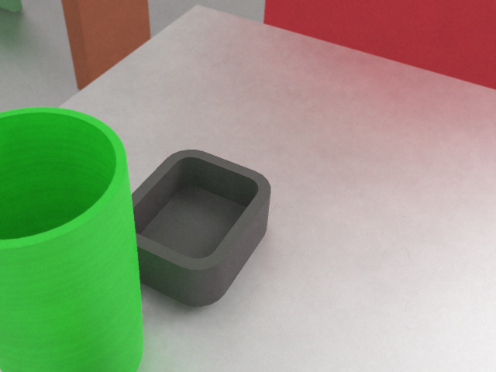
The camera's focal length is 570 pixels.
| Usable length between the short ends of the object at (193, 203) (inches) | 3.1 |
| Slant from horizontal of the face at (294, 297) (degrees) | 0 |
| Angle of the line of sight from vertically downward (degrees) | 46 |
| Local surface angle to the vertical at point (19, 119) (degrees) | 0 |
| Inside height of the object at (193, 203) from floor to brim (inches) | 1.1 |
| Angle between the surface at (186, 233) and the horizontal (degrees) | 0 |
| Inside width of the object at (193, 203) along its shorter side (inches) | 2.5 |
